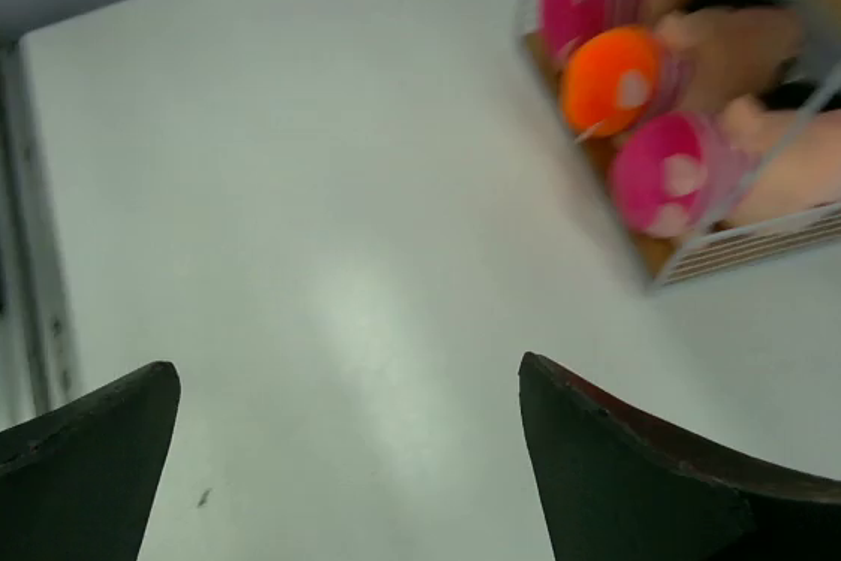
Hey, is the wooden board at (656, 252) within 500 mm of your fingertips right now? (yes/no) Yes
